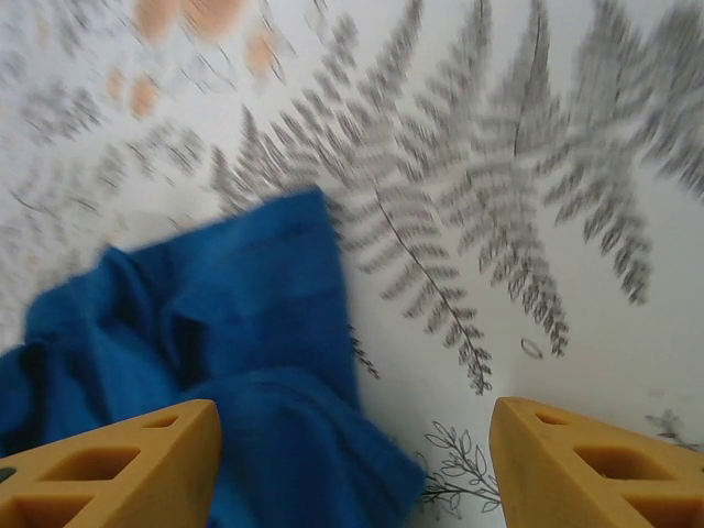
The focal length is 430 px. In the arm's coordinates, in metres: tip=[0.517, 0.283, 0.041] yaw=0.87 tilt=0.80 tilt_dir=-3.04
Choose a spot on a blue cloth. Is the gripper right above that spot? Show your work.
Blue cloth: pixel (226, 312)
Where the gripper would land: (404, 400)
Error right in the image ≈ -0.055 m
Error up in the image ≈ 0.022 m
Image right, in the arm's axes = (cos(yaw), sin(yaw)) = (cos(0.87), sin(0.87)) = (0.645, 0.764)
Image up, in the arm's axes = (-sin(yaw), cos(yaw)) = (-0.764, 0.645)
Move = error right × image right + error up × image up = -0.055 × (0.645, 0.764) + 0.022 × (-0.764, 0.645) = (-0.052, -0.028) m
New position = tip + move = (0.517, 0.283) + (-0.052, -0.028) = (0.465, 0.255) m
Distance to move = √((-0.052)² + (-0.028)²) = 0.059 m
Lined up (within 0.02 m)? 0.059 ≥ 0.02, so no
